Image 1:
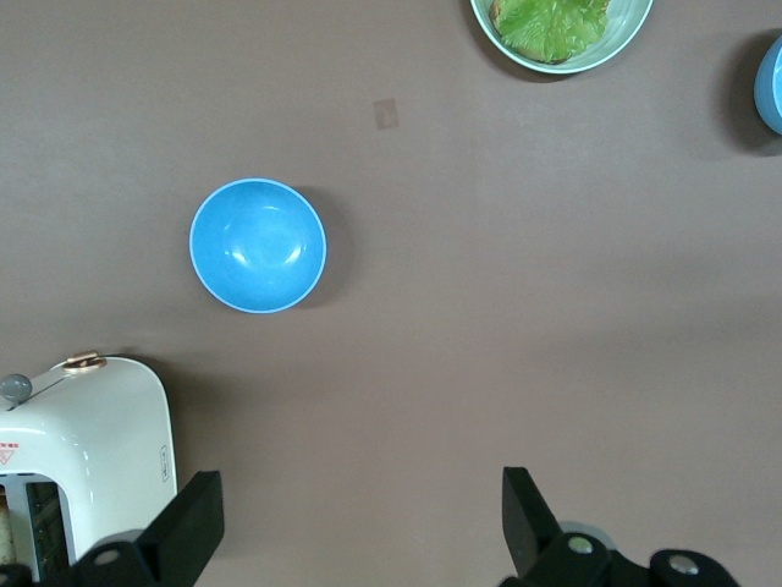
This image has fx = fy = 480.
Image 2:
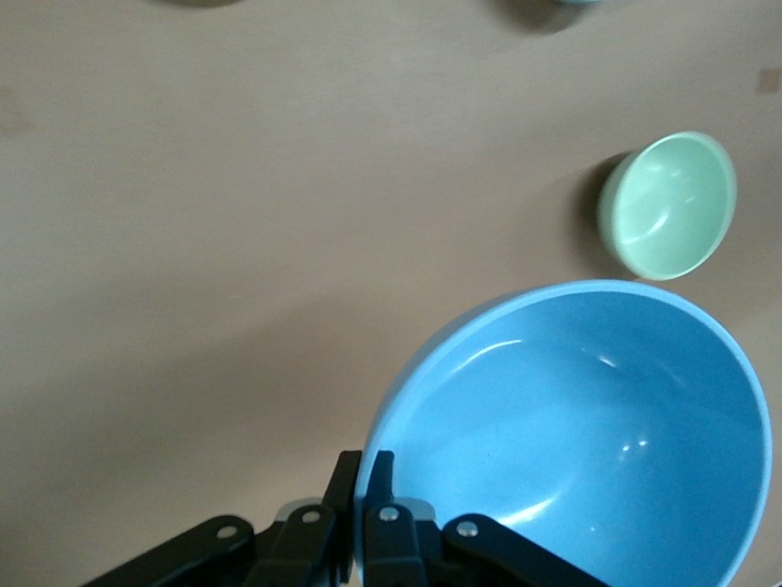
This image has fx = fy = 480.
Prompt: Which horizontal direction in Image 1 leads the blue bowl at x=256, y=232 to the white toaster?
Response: left

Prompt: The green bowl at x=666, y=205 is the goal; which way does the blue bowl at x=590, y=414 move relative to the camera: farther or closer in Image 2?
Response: farther

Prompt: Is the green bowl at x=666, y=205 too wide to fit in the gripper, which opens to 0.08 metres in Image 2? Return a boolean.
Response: true

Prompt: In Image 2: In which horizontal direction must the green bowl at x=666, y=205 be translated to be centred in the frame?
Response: left

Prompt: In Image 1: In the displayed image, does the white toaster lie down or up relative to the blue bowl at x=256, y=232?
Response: down

